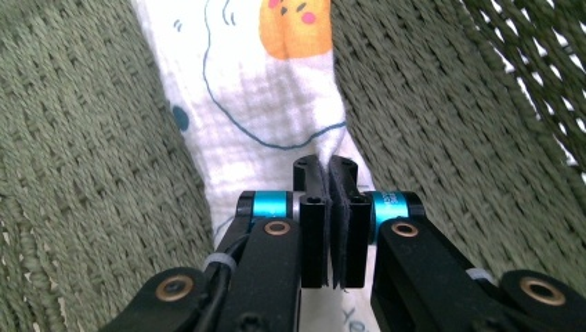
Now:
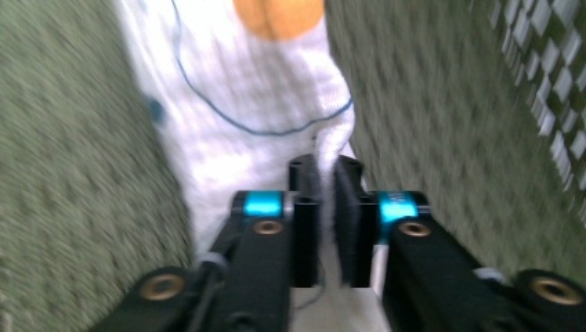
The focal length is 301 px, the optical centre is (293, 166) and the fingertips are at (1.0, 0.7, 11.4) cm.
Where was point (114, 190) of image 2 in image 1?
[134, 181]
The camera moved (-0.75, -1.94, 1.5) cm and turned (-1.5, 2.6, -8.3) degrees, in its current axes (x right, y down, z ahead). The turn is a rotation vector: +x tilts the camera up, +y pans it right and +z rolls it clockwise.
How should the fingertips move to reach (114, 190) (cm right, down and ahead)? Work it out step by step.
Same point in image 1: (134, 181)
Lens distortion: small
With the camera's turn undone = (134, 181) rotated by (1.5, -2.6, 8.3) degrees = (116, 149)
Parallax in y = 149 − 190 = -41 px
Pixels from centre = 149 − 166 = -17 px
Depth = (focal length × move down − pixels from centre × move ahead) / parallax = (301 × (-1.94) − (-17) × 1.5) / (-41) = (-583.94 − (-25.5)) / (-41) = -558.44 / (-41) = 13.6 cm
Right of the camera = (x − centre x) × depth / focal length = (114 − 293) × 13.6 / 301 = -8.1 cm
Down from the camera = (y − centre y) × depth / focal length = (190 − 166) × 13.6 / 301 = 1.1 cm
From the fingertips = (right, down, depth) − fingertips = (-8.1, 1.1, 13.6) − (1.0, 0.7, 11.4) = (-9.1, 0.4, 2.2) cm
Between the fingers? no
